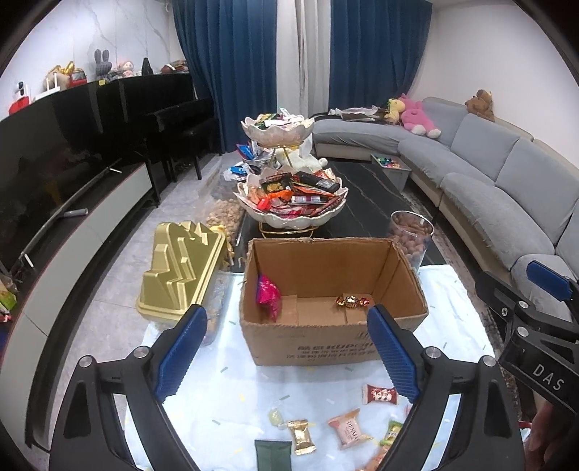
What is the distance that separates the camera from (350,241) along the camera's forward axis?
337 mm

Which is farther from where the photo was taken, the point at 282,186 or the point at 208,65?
the point at 208,65

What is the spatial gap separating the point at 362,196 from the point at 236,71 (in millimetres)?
2176

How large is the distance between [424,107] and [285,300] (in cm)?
278.0

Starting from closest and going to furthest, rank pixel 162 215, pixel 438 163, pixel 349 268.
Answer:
pixel 349 268 → pixel 438 163 → pixel 162 215

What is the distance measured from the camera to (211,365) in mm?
325

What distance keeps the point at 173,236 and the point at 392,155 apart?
1.920m

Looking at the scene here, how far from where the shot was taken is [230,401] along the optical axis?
279mm

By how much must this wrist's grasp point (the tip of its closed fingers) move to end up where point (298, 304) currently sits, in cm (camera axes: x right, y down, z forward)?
(2.2, 7.6, 28.1)

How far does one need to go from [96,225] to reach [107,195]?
0.658 ft

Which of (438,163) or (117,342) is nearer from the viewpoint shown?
(117,342)

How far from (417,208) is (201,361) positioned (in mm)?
1647

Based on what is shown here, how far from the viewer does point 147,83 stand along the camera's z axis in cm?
119.8

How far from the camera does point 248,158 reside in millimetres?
839

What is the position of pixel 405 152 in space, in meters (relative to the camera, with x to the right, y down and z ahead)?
(0.948, -0.749, 1.487)

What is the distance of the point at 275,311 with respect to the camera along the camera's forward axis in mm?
372

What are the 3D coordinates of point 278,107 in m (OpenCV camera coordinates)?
(-0.095, -1.529, 2.125)

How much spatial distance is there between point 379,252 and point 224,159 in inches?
91.53

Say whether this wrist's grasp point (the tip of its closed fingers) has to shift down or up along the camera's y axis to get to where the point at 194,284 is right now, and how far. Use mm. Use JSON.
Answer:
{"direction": "down", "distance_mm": 25}

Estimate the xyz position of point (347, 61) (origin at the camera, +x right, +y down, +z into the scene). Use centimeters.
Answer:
(67.1, -204.3, 176.5)

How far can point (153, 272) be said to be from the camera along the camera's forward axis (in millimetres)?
275

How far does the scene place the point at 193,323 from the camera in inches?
3.73

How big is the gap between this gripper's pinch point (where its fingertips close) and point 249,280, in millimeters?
176

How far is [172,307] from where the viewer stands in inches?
11.44

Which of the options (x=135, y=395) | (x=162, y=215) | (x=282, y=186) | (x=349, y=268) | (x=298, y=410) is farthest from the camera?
(x=162, y=215)

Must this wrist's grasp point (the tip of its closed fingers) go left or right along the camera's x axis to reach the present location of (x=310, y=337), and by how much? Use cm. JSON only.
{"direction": "right", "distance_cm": 2.8}

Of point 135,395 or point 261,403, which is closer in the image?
point 135,395
